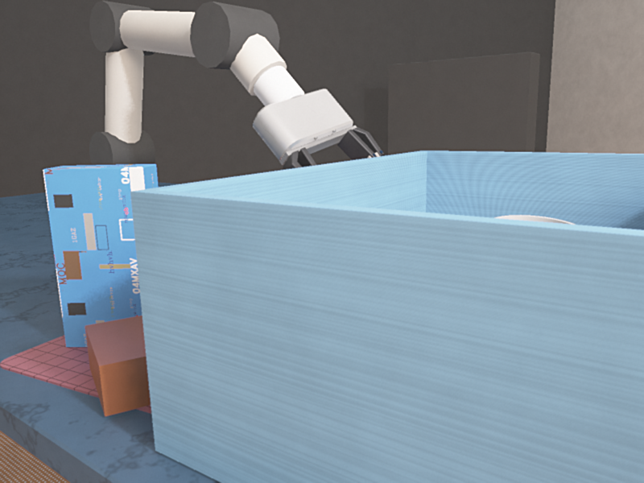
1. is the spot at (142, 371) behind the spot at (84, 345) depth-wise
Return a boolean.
False
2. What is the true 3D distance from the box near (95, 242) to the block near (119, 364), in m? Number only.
0.150
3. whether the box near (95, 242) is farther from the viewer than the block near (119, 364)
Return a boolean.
True
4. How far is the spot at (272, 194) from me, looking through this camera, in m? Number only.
0.417
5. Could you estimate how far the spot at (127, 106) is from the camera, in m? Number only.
0.930
